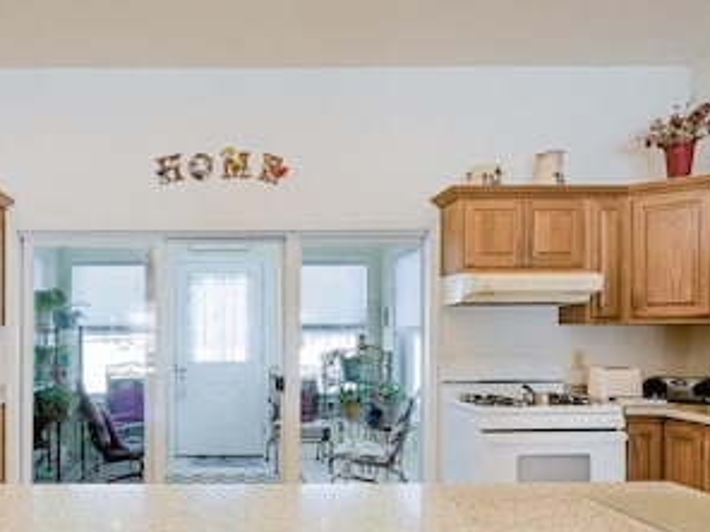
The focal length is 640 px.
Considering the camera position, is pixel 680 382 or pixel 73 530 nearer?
pixel 73 530

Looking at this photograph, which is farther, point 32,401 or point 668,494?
point 32,401

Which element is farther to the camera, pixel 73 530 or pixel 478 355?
pixel 478 355

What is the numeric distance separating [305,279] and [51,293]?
5.33 ft

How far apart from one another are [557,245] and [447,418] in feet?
3.81

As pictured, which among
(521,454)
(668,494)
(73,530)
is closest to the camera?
(73,530)

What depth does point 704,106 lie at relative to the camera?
419cm

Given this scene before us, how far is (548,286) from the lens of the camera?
12.4 feet

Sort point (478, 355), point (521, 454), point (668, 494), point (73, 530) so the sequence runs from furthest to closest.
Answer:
point (478, 355), point (521, 454), point (668, 494), point (73, 530)

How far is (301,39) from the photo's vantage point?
12.3 ft

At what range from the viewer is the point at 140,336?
386cm

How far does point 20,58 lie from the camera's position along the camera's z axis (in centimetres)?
366

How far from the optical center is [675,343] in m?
4.46

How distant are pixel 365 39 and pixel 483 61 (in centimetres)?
83

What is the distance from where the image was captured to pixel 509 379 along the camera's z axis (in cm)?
421

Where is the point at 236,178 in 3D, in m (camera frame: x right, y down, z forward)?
(-0.76, -0.52, 3.99)

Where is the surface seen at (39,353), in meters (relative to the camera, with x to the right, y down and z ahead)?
(-2.00, 0.54, 3.72)

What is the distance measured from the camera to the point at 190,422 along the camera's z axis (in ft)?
13.1

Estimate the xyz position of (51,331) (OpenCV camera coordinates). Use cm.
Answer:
(-194, 41, 379)

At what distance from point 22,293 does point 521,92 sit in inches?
131

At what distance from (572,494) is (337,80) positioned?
3.15 m

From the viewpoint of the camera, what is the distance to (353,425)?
4216mm

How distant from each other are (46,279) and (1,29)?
1.42 meters
